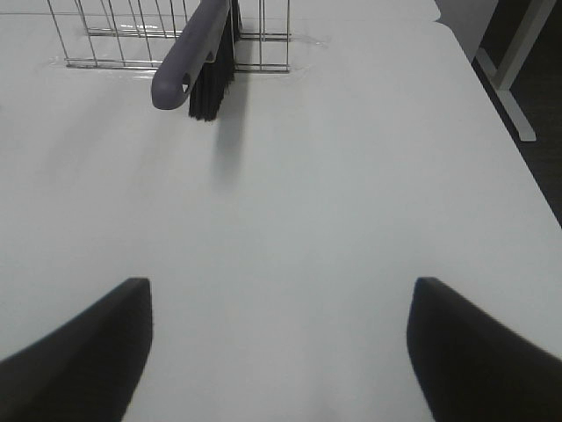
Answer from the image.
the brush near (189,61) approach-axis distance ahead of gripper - 302 millimetres
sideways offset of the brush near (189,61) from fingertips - 74 millimetres left
